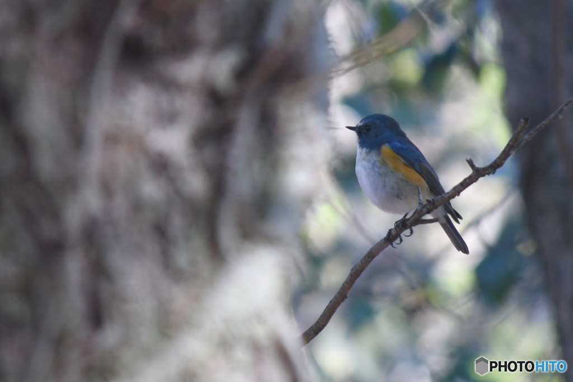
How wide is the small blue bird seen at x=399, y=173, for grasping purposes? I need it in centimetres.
4.9 cm

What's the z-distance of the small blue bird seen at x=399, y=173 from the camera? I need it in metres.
0.595 m

